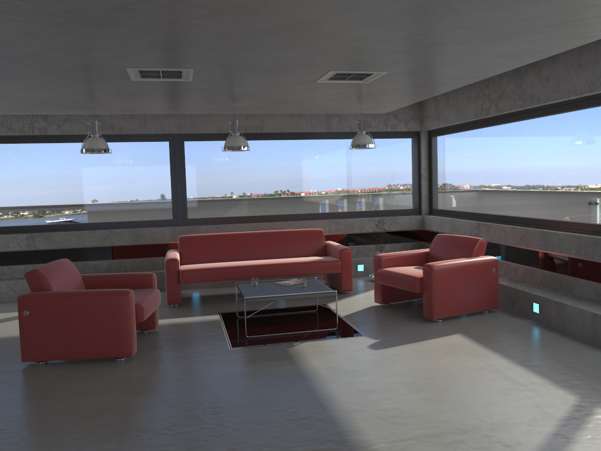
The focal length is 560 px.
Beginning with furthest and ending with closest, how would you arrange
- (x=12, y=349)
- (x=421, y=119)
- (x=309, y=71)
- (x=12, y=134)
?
(x=421, y=119), (x=12, y=134), (x=12, y=349), (x=309, y=71)

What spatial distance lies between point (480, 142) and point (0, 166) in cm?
727

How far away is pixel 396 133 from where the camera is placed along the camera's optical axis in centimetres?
985

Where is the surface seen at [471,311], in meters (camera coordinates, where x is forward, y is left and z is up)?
(6.53, -1.99, -1.00)

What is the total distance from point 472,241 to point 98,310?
14.2ft

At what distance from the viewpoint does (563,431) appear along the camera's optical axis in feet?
11.7

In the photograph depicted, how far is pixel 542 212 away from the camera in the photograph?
696 cm

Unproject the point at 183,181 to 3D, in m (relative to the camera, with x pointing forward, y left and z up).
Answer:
(9.14, 1.90, 0.72)

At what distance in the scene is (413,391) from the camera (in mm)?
4318

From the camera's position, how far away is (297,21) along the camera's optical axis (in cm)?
352

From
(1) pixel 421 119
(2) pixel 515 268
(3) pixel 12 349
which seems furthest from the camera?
(1) pixel 421 119

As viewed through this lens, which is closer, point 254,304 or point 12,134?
point 254,304

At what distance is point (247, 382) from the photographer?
4.64 metres

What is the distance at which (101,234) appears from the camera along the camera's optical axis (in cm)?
884

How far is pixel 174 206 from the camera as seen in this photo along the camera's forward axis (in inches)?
360

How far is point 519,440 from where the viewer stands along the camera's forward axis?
347 cm

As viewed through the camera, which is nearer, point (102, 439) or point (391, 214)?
point (102, 439)

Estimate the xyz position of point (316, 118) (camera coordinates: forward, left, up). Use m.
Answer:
(9.43, -0.27, 1.81)

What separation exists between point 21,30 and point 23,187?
5.77 metres

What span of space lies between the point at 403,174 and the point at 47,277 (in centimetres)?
640

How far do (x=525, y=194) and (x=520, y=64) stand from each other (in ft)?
8.55

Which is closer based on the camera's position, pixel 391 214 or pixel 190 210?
pixel 190 210

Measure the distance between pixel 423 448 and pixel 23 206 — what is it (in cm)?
749
